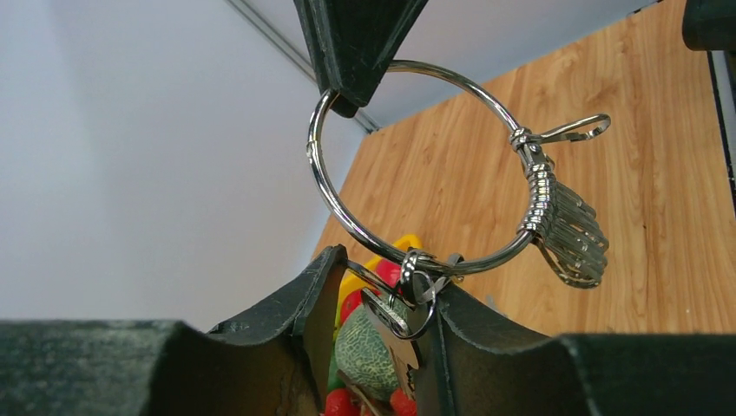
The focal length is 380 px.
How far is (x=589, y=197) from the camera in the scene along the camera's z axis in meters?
0.448

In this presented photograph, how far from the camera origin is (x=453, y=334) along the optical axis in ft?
0.236

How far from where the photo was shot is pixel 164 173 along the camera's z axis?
701 millimetres

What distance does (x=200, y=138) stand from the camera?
75.4 centimetres

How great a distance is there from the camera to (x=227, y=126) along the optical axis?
795 mm

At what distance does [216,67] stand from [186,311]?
50.8 cm

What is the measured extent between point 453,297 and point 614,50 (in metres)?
0.628

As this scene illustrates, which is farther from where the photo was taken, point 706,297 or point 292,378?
point 706,297

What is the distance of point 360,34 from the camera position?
4.85 inches

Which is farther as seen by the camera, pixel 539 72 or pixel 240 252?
pixel 240 252

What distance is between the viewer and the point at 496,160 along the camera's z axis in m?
0.598

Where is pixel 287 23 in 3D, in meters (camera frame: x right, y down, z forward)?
(-0.202, -0.437, 0.866)

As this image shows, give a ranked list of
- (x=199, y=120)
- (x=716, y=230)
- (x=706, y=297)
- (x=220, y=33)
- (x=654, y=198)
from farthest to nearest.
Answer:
(x=220, y=33) > (x=199, y=120) > (x=654, y=198) > (x=716, y=230) > (x=706, y=297)

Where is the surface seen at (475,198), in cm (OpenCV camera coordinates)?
(15.6, -2.0, 58.5)

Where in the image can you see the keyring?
(311, 156)

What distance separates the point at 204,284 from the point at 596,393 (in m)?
0.777

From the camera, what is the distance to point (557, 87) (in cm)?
59.4

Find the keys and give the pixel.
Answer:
[392, 331]

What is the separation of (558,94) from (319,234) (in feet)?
1.903
